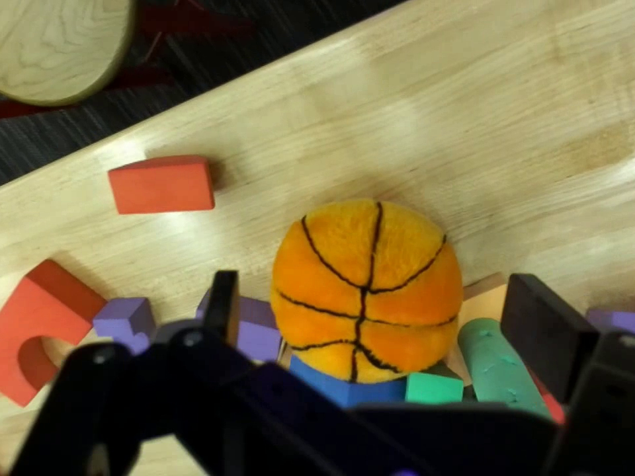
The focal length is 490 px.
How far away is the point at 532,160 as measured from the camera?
36.2 cm

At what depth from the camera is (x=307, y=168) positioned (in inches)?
15.06

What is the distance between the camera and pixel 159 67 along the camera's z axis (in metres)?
1.291

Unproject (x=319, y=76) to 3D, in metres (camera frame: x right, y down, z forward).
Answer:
(0.001, -0.117, 0.352)

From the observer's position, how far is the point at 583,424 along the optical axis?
85mm

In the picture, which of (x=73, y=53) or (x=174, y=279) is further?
(x=73, y=53)

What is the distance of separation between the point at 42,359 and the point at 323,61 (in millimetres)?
421

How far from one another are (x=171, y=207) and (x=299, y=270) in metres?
0.124

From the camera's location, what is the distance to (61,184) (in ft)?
1.360

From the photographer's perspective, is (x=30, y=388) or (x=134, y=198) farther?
(x=30, y=388)

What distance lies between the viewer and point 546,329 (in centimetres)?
14.0

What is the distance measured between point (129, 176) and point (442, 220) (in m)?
0.245

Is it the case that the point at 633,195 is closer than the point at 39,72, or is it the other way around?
the point at 633,195

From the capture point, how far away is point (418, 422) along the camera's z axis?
0.092 meters

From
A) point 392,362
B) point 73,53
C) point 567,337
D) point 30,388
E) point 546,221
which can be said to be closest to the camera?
point 567,337

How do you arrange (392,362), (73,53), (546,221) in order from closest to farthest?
(392,362)
(546,221)
(73,53)

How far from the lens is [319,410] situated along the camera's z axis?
0.085 meters

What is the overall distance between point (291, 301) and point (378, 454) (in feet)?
0.823

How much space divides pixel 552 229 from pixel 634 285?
0.080 metres

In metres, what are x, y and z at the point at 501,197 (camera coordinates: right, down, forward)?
(0.137, -0.031, 0.376)

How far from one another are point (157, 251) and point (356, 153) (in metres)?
0.200

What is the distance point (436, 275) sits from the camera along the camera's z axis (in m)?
0.307

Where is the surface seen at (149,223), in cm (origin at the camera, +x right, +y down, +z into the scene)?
(-14.9, -1.3, 42.0)
